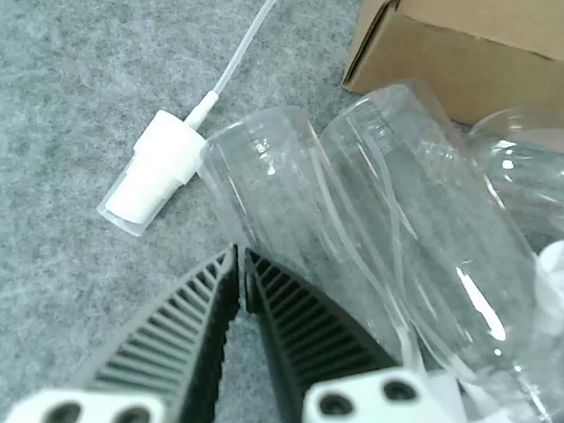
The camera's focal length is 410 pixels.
### The spot at pixel x=307, y=310: less than 60 mm from camera?
No

### What is the depth value of the spot at pixel x=78, y=291 (mm)? Use a full sentence.
The distance from the camera to the spot at pixel x=78, y=291 is 151 mm.

### Give me the range from the camera to the spot at pixel x=189, y=95. I need it in mm. Use a full sentence.
From the lens, the spot at pixel x=189, y=95 is about 167 mm away.

